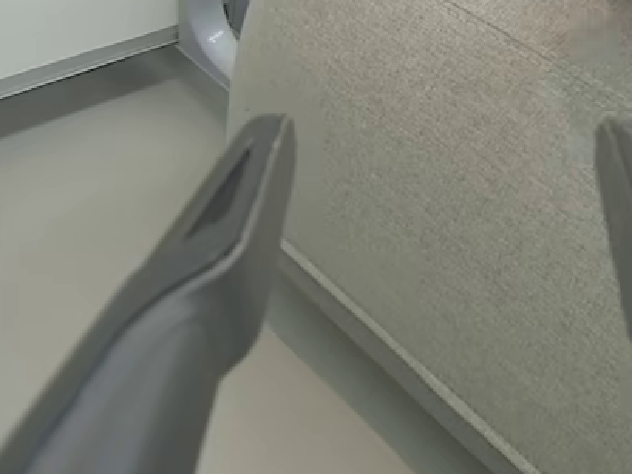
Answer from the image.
The depth at the point at 370,445 is 22 inches.
Seen from the camera, the point at 102,50 lies at a depth of 28 inches.
From where the picture was taken, the point at 368,345 is about 20 inches away.
In this image, the depth of the point at 515,473 is roughly 18 inches.
The z-distance from the camera to the point at 587,399 is 14 inches.
